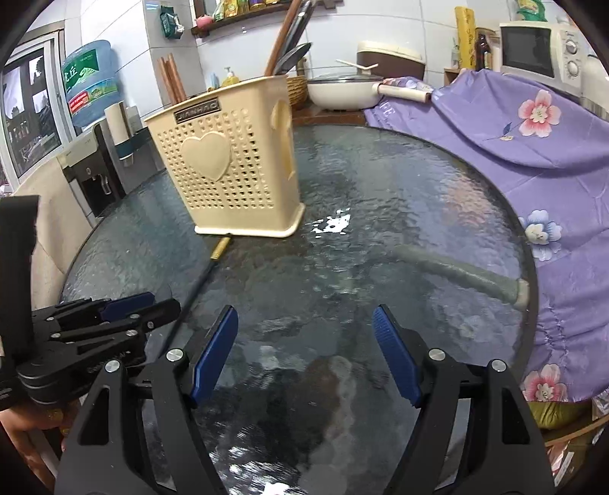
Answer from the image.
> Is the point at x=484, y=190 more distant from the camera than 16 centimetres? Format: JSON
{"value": true}
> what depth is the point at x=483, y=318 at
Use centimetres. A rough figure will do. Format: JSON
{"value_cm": 14}
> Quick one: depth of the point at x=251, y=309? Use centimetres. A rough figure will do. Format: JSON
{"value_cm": 18}
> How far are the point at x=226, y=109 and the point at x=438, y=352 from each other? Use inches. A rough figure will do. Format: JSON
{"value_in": 8}
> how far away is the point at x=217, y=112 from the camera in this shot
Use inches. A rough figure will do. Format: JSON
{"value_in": 6}
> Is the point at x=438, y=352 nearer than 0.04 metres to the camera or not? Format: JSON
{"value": false}
